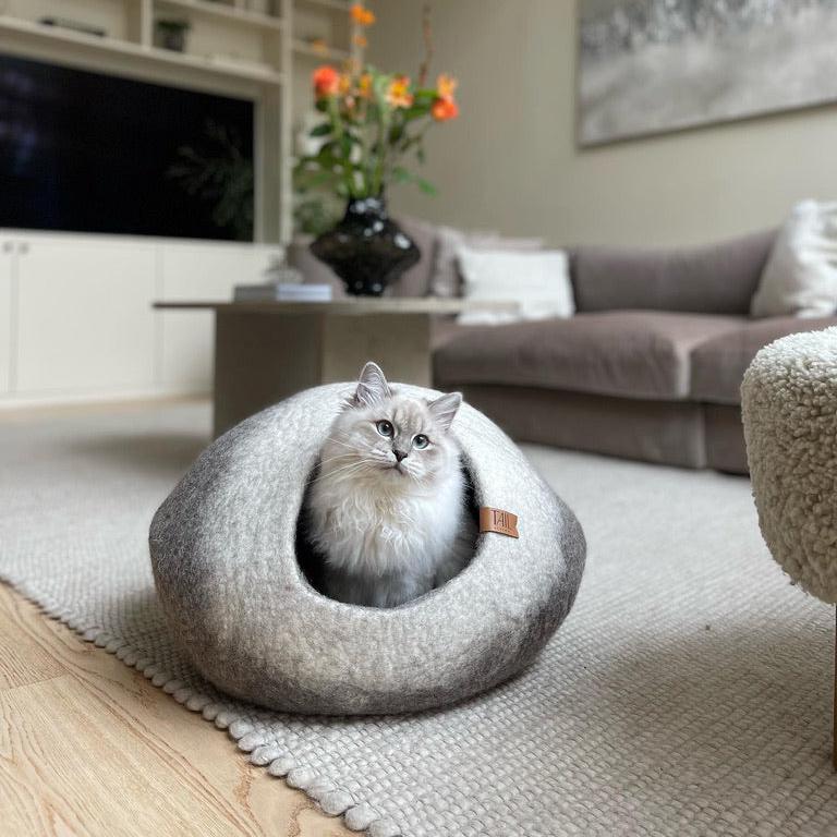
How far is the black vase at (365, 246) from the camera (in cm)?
237.7
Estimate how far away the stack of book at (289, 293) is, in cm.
225.8
